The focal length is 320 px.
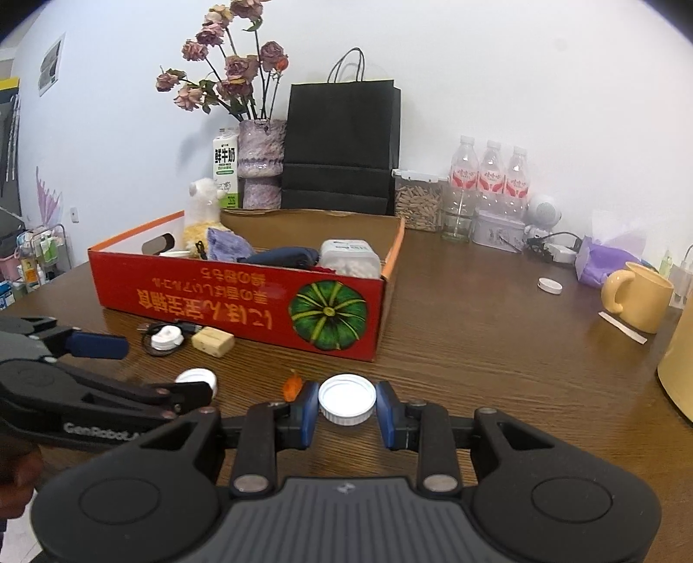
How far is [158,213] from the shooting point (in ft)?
3.303

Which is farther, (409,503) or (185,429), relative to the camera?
(185,429)

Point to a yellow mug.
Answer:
[641,299]

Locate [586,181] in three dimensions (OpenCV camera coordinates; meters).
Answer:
(0.574, -0.315, 0.569)

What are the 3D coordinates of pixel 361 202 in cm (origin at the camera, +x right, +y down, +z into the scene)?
(3.1, -23.7, 66.7)

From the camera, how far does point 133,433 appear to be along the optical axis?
0.327ft

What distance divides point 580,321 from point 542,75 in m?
0.607

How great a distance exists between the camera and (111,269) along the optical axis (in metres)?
0.268

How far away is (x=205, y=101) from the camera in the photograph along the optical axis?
607mm

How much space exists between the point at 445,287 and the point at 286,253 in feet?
0.703

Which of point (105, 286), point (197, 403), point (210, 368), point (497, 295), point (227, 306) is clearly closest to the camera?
point (197, 403)

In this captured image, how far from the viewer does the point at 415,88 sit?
2.012 ft

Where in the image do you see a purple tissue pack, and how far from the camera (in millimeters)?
(607, 260), 432 millimeters

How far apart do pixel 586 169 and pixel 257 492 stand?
86.2 cm

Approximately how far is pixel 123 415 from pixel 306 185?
682 mm

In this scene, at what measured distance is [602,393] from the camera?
8.53 inches

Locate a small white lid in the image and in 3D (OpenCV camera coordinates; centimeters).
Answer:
(550, 286), at (30.3, -3.9, 41.1)

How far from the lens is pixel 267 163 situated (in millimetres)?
696

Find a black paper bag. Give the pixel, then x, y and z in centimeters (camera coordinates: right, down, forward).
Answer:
(342,147), at (-1.0, -35.6, 63.3)

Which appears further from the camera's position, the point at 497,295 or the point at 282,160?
the point at 282,160

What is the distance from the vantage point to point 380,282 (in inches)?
8.58
